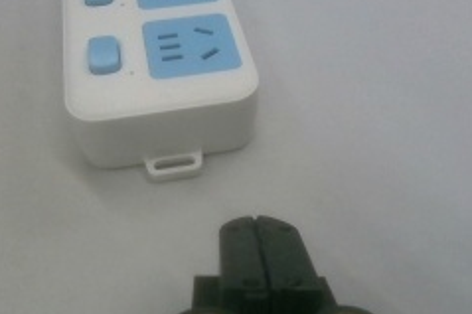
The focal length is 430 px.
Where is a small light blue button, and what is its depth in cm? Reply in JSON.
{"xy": [101, 50], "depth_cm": 16.0}
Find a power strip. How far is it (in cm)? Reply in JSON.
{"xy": [160, 74], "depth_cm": 15.7}
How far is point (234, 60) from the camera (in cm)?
16.0
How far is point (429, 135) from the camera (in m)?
0.181
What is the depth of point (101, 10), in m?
0.176
